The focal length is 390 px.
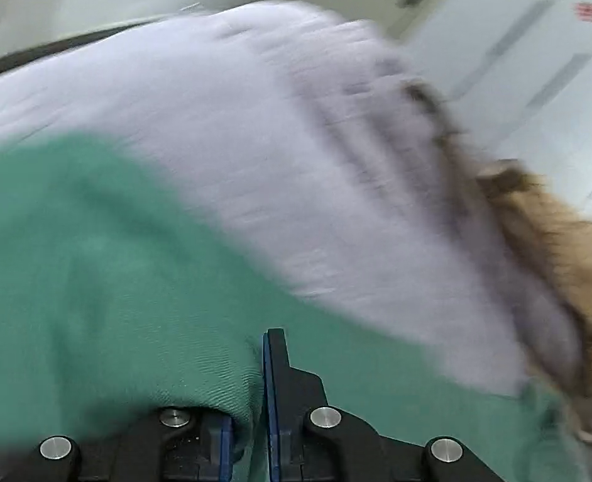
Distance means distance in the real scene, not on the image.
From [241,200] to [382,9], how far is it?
213.9cm

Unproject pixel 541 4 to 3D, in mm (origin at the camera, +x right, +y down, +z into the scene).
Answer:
(1358, -1226, 1459)

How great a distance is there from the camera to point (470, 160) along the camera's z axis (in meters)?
0.61

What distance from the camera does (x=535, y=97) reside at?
1761 mm

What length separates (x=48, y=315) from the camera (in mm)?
120

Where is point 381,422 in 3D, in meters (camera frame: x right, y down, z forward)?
(0.054, 0.108, 0.210)

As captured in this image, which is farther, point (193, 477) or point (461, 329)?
point (461, 329)

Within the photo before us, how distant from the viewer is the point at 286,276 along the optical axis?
9.32 inches

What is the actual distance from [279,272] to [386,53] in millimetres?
681

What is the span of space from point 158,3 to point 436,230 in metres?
1.45

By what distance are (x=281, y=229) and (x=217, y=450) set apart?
191 mm

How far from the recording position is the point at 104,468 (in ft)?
0.21

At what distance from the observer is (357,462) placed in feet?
0.23

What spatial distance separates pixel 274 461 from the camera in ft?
0.24

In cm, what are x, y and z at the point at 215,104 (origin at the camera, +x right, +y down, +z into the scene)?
(-6.5, -11.3, 30.0)

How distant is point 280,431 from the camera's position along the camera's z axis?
0.08 m

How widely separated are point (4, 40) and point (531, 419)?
1.42 meters

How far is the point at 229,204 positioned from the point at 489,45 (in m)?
2.13

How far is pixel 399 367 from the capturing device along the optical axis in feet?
0.84

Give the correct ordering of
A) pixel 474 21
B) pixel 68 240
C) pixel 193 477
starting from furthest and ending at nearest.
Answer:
pixel 474 21 > pixel 68 240 > pixel 193 477

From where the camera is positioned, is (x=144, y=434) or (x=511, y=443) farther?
(x=511, y=443)

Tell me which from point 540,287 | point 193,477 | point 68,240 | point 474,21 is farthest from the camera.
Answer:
point 474,21

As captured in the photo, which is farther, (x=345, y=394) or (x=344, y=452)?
(x=345, y=394)
